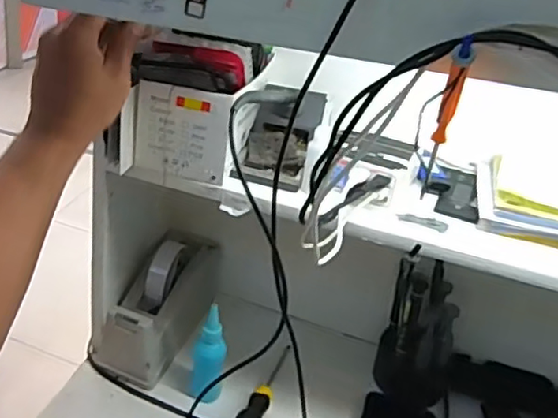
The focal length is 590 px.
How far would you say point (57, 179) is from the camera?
1.454 feet

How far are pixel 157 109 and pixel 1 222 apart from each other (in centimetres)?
20.3

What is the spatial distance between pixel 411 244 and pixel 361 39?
0.240 m

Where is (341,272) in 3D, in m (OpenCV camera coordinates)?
(0.072, 0.076, 0.818)

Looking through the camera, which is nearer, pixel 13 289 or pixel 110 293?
pixel 13 289

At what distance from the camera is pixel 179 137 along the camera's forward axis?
0.561m

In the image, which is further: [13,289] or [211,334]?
[211,334]

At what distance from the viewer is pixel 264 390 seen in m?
0.700

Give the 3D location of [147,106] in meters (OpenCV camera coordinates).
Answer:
(-0.130, -0.102, 0.549)

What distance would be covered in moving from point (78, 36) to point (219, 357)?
39.4cm

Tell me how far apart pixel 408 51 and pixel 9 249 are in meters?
0.296

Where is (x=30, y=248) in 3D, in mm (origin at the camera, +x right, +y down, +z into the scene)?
(-186, 29, 417)

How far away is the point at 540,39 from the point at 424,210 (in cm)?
26.7

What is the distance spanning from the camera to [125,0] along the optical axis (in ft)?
1.278

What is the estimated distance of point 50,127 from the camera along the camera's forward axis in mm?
447

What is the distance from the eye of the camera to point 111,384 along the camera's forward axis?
2.265 ft

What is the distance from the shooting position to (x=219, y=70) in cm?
51.6

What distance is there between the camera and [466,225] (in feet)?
1.899

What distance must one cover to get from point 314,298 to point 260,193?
22.1 centimetres

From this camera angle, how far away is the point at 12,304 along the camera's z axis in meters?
0.398
